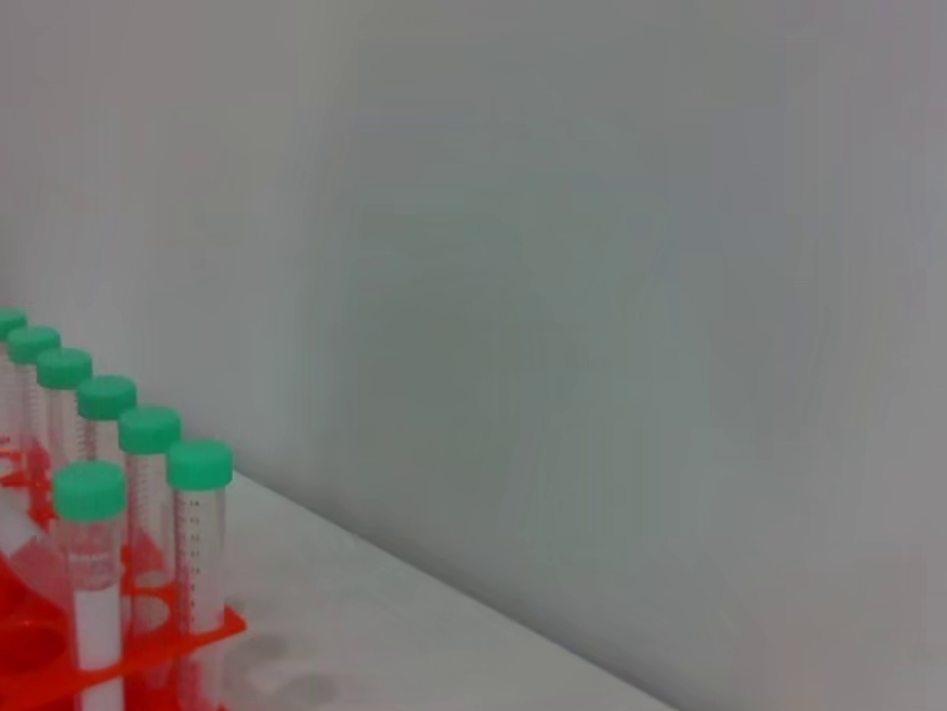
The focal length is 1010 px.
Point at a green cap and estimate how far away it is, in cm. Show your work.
Position in the image: (87, 489)
Opposite edges: (88, 462), (88, 521)
Size in pixels = 521 - 462 = 59 px
Physical size ≈ 1.9 cm
Distance from the camera = focal length × physical size / size in pixels = 1010 × 1.9 / 59 = 32.5 cm
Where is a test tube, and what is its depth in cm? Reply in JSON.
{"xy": [199, 464], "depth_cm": 33.7}
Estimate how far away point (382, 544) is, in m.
0.552
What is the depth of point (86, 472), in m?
0.320
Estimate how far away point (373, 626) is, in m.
0.477
